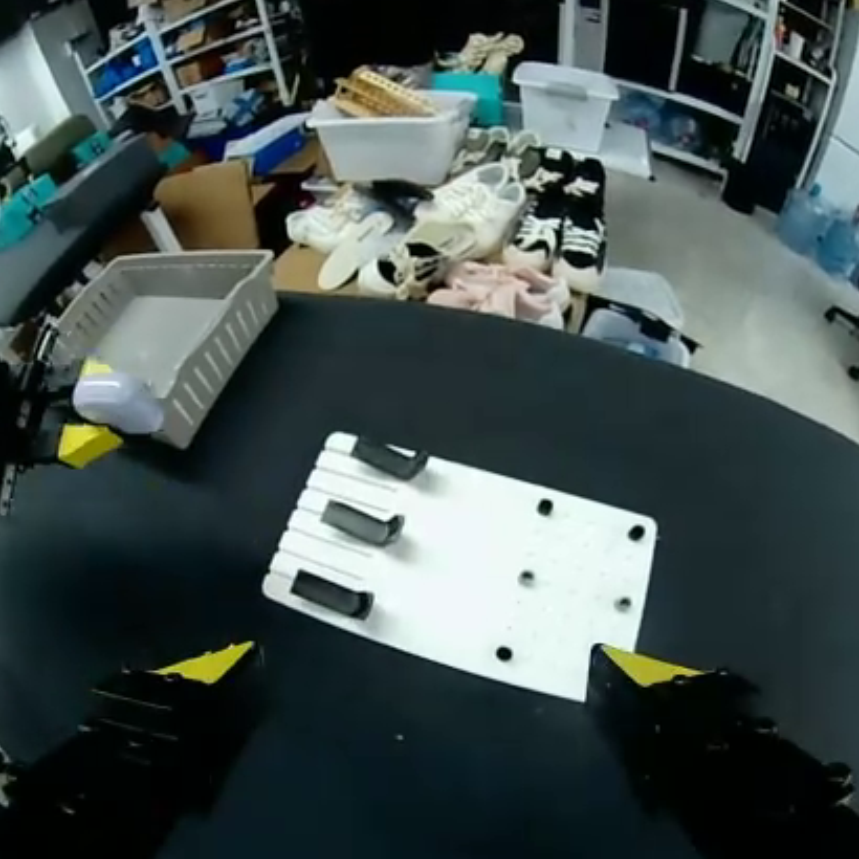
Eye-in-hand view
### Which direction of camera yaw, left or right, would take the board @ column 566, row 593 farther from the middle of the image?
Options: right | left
left

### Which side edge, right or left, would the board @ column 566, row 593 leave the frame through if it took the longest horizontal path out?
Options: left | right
left

